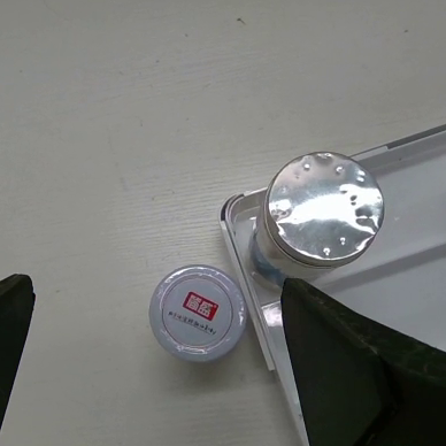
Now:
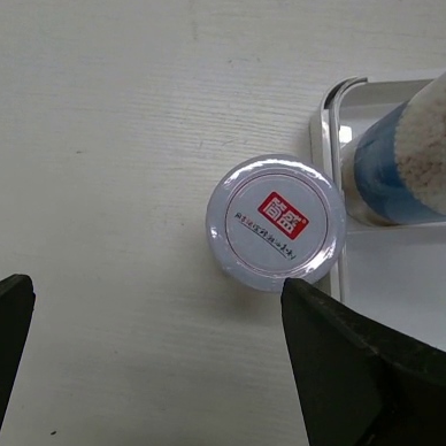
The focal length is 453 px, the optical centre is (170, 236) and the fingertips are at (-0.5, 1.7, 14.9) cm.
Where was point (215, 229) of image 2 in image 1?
[157, 327]
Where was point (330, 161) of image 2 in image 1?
[234, 254]
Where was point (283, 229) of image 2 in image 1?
[202, 315]
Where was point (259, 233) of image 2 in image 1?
[187, 322]
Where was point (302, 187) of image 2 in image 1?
[207, 283]
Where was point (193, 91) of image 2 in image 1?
[132, 226]
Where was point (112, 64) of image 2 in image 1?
[69, 221]
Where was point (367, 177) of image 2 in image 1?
[259, 259]
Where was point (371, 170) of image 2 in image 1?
[256, 257]
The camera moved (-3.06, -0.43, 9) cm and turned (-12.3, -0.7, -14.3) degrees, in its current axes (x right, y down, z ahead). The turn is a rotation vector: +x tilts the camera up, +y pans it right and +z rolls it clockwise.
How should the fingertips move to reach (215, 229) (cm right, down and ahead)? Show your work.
In image 1: (157, 327)
Lens distortion: small
With the camera's turn undone = (157, 327) rotated by (12.3, 0.7, 14.3) degrees = (153, 224)
Shift in x = 153 − 215 = -62 px
Pixels from centre = 153 − 170 = -17 px
Depth = (focal length × move right − pixels from centre × move ahead) / shift = (453 × (-3.06) − (-17) × 9) / (-62) = (-1386.18 − (-153)) / (-62) = -1233.18 / (-62) = 19.9 cm
Right of the camera = (x − centre x) × depth / focal length = (215 − 170) × 19.9 / 453 = 2.0 cm
Down from the camera = (y − centre y) × depth / focal length = (229 − 236) × 19.9 / 453 = -0.3 cm
Offset = (right, down, depth) − fingertips = (2.0, -0.3, 19.9) − (-0.5, 1.7, 14.9) = (2.5, -2.0, 5.0) cm
Would the fingertips close on that exact spot? no
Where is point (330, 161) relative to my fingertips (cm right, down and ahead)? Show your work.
In image 1: (234, 254)
Lens distortion: small
With the camera's turn undone = (234, 254) rotated by (12.3, 0.7, 14.3) degrees = (246, 173)
Shift in x = 246 − 330 = -84 px
Pixels from centre = 246 − 170 = 76 px
Depth = (focal length × move right − pixels from centre × move ahead) / shift = (453 × (-3.06) − 76 × 9) / (-84) = (-1386.18 − 684) / (-84) = -2070.18 / (-84) = 24.6 cm
Right of the camera = (x − centre x) × depth / focal length = (330 − 170) × 24.6 / 453 = 8.7 cm
Down from the camera = (y − centre y) × depth / focal length = (161 − 236) × 24.6 / 453 = -4.1 cm
Offset = (right, down, depth) − fingertips = (8.7, -4.1, 24.6) − (-0.5, 1.7, 14.9) = (9.2, -5.8, 9.7) cm
Would the fingertips close on that exact spot? no
